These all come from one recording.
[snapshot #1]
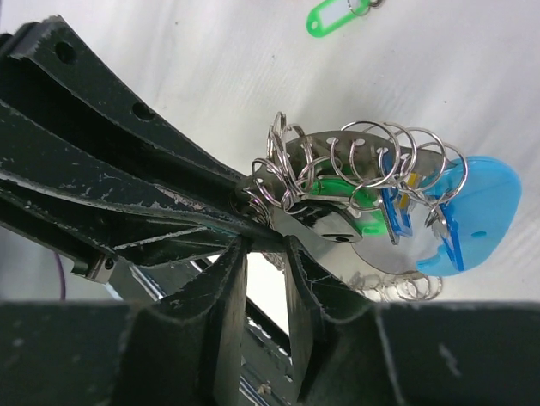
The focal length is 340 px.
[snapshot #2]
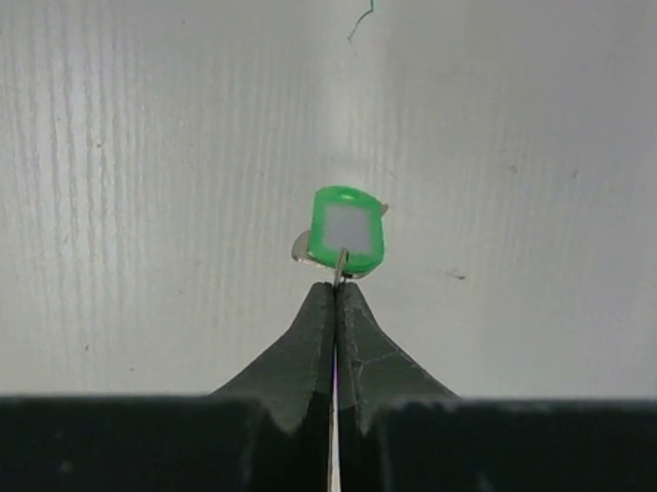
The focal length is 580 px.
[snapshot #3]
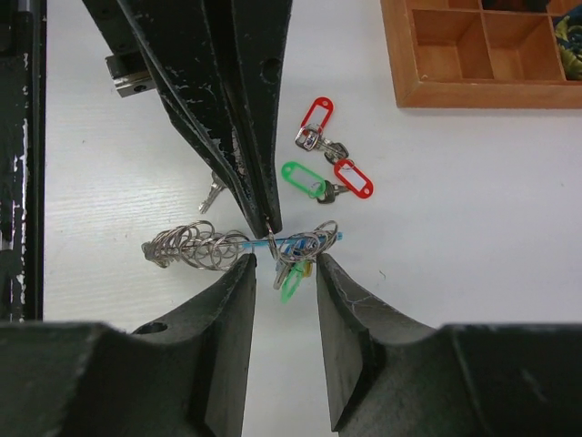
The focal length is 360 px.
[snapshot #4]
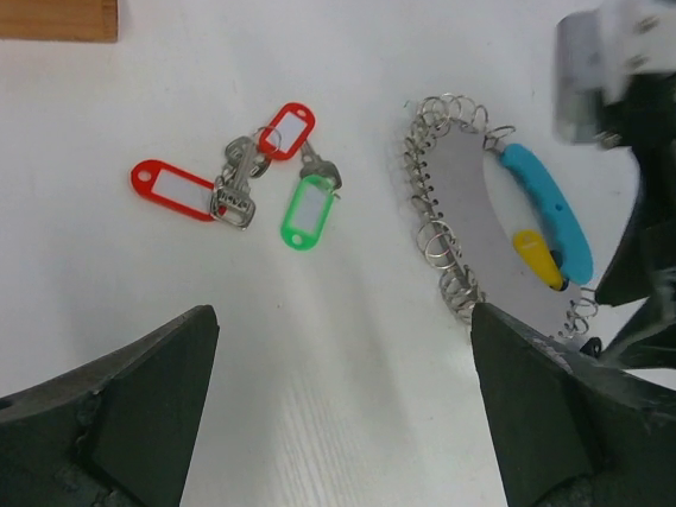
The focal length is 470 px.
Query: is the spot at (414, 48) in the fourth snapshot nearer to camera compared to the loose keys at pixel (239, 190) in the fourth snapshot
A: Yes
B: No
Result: B
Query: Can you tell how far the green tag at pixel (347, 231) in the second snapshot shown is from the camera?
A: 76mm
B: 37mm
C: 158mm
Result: C
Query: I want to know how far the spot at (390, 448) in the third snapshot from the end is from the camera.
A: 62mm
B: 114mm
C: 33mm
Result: C
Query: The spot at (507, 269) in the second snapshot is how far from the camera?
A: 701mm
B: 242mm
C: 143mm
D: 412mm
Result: B
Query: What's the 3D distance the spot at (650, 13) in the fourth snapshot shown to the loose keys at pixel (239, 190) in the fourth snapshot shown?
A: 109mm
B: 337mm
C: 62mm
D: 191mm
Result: D
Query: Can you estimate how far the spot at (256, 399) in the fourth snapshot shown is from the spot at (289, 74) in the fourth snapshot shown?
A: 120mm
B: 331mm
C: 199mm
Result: C
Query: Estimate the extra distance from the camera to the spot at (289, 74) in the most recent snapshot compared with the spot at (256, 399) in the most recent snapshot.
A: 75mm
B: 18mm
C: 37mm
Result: A
